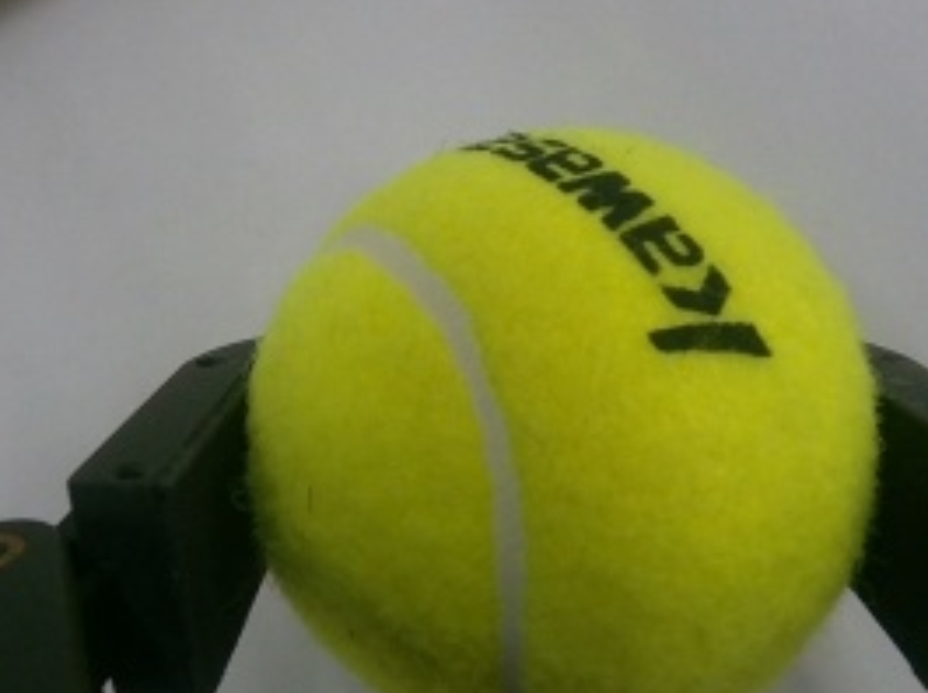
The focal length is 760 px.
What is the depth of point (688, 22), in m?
0.14
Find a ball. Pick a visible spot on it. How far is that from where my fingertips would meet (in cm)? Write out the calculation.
Where the fingertips would meet: pixel (545, 446), depth ≈ 11.2 cm
Ball: pixel (565, 432), depth ≈ 6.4 cm
Ahead = object depth - fingertip depth = 6.4 - 11.2 = -4.8 cm
Right of the fingertips ≈ -0.2 cm
Down from the fingertips ≈ -0.4 cm
Straight-line distance = √(ahead² + right² + down²) = √((-4.8)² + (-0.2)² + (-0.4)²) = 4.8 cm
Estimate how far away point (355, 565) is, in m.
0.07
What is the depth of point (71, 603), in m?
0.06
